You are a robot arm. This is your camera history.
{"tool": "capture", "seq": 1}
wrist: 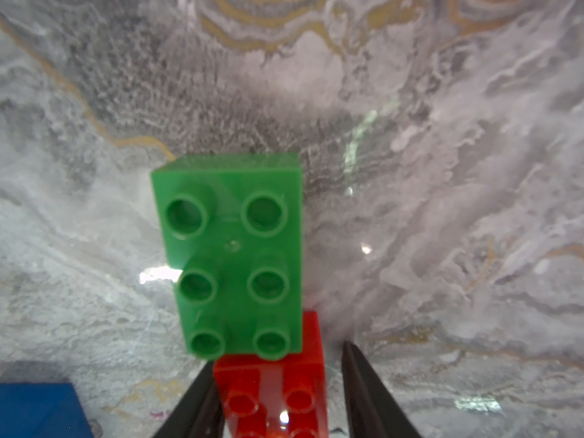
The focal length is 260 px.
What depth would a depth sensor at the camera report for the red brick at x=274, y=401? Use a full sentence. The estimated depth of the red brick at x=274, y=401 from the camera is 7.6 cm.
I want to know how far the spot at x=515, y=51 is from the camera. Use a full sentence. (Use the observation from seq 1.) From the lens, the spot at x=515, y=51 is about 6.3 cm away.
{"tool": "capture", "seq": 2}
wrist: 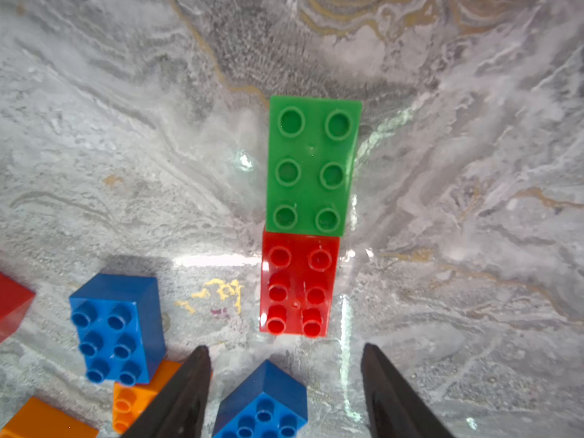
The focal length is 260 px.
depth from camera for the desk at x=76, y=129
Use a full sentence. From the viewpoint of this photo, the desk at x=76, y=129 is 10.8 cm away.
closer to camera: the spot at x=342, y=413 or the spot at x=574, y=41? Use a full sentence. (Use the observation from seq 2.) From the camera's viewpoint, the closer of the spot at x=342, y=413 and the spot at x=574, y=41 is the spot at x=574, y=41.
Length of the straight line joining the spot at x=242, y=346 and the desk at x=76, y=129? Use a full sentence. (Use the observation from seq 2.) The real-world distance between the spot at x=242, y=346 and the desk at x=76, y=129 is approximately 13.1 cm.
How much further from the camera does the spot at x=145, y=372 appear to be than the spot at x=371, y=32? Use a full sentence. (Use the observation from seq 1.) Along the optical axis, the spot at x=145, y=372 is offset behind the spot at x=371, y=32 by 3.8 cm.
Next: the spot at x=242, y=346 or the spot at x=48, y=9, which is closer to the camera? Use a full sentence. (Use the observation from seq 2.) Between the spot at x=242, y=346 and the spot at x=48, y=9, the lens is nearest to the spot at x=48, y=9.
